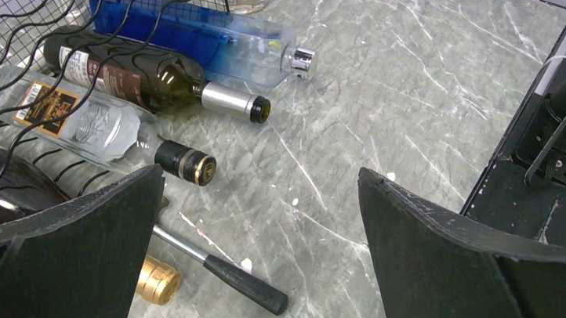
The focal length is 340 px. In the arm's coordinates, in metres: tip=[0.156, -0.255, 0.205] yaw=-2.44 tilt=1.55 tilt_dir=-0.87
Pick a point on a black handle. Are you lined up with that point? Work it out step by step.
Black handle: at (250, 285)
Going straight down, the gripper lands at: (269, 285)
Offset right in the image ≈ -0.016 m
Offset up in the image ≈ -0.001 m
Image right, in the arm's axes = (cos(yaw), sin(yaw)) = (cos(-2.44), sin(-2.44)) = (-0.764, -0.645)
Image up, in the arm's axes = (-sin(yaw), cos(yaw)) = (0.645, -0.764)
Move = offset right * image right + offset up * image up = -0.016 * (-0.764, -0.645) + (-0.001) * (0.645, -0.764) = (0.012, 0.011) m
New position = tip + move = (0.156, -0.255) + (0.012, 0.011) = (0.168, -0.244) m
Distance to move = sqrt(0.012^2 + 0.011^2) = 0.016 m
Lined up (within 0.02 m)? 0.016 < 0.02, so yes
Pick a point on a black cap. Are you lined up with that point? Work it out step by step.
Black cap: at (190, 164)
Going straight down, the gripper lands at: (269, 285)
Offset right in the image ≈ -0.068 m
Offset up in the image ≈ 0.082 m
Image right, in the arm's axes = (cos(yaw), sin(yaw)) = (cos(-2.44), sin(-2.44)) = (-0.764, -0.645)
Image up, in the arm's axes = (-sin(yaw), cos(yaw)) = (0.645, -0.764)
Move = offset right * image right + offset up * image up = -0.068 * (-0.764, -0.645) + 0.082 * (0.645, -0.764) = (0.105, -0.019) m
New position = tip + move = (0.156, -0.255) + (0.105, -0.019) = (0.261, -0.274) m
Distance to move = sqrt(0.105^2 + (-0.019)^2) = 0.107 m
Lined up (within 0.02 m)? 0.107 >= 0.02, so no
